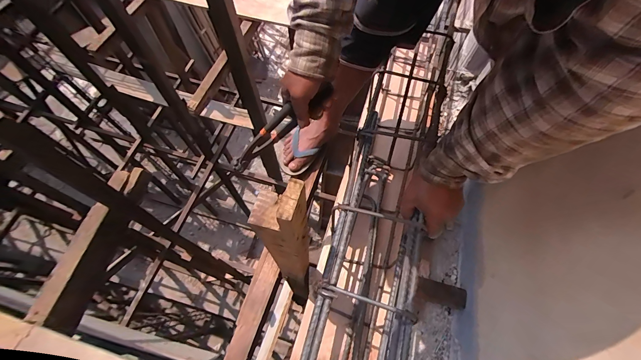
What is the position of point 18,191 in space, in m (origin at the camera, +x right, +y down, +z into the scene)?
(-2.106, 0.082, 1.967)

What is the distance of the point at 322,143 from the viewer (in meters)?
0.88

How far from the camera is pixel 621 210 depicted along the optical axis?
398 millimetres

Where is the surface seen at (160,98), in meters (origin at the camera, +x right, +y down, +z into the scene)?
(-1.278, -0.649, 2.253)

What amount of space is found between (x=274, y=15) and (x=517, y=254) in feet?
4.08

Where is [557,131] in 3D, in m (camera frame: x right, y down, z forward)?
(0.242, -0.050, 0.288)

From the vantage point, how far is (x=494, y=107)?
331mm

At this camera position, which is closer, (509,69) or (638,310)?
(509,69)

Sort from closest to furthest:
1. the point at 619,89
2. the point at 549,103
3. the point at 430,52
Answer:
the point at 619,89
the point at 549,103
the point at 430,52

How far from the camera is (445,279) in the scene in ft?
2.67

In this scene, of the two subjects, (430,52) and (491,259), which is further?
(430,52)

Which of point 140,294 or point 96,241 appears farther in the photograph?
point 140,294

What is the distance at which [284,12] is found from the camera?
1.23 m

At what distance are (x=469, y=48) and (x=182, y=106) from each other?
159.1 cm

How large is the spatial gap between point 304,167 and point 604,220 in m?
0.67

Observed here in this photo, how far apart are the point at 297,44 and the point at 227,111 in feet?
6.50

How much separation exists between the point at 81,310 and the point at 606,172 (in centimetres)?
125.2

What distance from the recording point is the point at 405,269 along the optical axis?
0.45 metres

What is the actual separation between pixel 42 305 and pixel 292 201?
0.83 m

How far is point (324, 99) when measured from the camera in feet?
1.53

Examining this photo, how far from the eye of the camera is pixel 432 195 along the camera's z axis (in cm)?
45.8

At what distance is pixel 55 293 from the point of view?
0.73m

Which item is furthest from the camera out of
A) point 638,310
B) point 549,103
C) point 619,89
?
point 638,310
